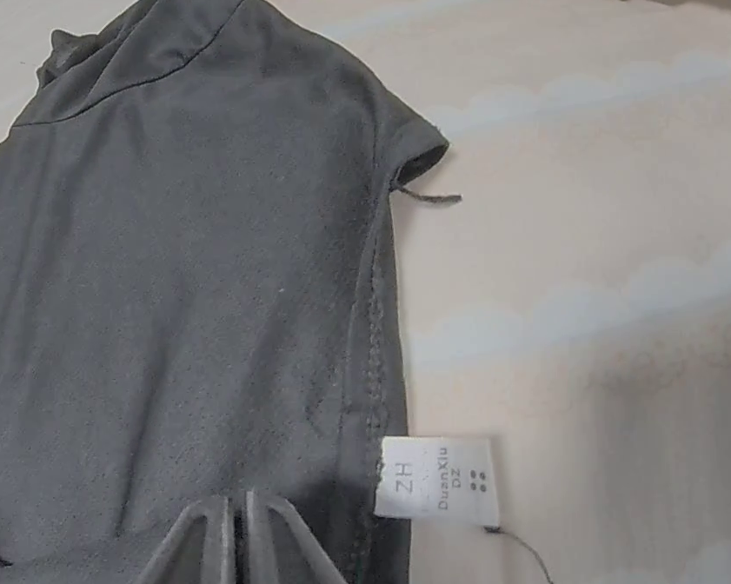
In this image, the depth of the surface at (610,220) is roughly 139mm.
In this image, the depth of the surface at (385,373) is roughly 123mm.
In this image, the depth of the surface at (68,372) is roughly 143mm.
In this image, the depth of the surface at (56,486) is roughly 124mm.
